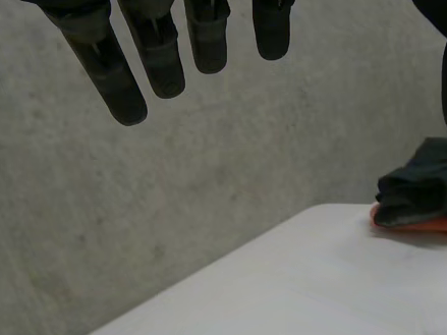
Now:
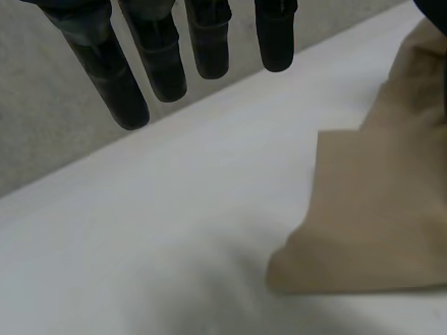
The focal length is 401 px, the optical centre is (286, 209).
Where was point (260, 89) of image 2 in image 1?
[163, 327]
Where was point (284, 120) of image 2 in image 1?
out of view
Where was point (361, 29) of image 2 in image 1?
[265, 244]
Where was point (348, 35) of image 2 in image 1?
[253, 251]
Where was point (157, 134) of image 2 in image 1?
out of view
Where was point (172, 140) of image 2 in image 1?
out of view
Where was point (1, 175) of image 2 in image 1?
out of view
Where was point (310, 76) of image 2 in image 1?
[212, 321]
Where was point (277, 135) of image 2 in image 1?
out of view
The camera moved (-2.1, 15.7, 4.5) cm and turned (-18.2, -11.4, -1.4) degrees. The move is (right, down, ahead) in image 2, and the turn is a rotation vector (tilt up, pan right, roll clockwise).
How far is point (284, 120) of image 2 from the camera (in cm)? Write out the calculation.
In image 1: out of view, so can't triangulate
Estimated depth ≈ 43.3 cm
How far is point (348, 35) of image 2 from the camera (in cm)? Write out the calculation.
In image 1: (253, 251)
Lens distortion: small
Without the rotation = (253, 251) rotated by (18.2, 11.4, 1.4) degrees = (334, 122)
Parallax in y = 122 - 35 = 87 px
Pixels from centre = 122 - 209 = -87 px
Depth = (focal length · move down - pixels from centre · move ahead) / parallax = (401 · 15.7 - (-87) · 4.5) / 87 = (6295.7 - (-391.5)) / 87 = 6687.2 / 87 = 76.9 cm
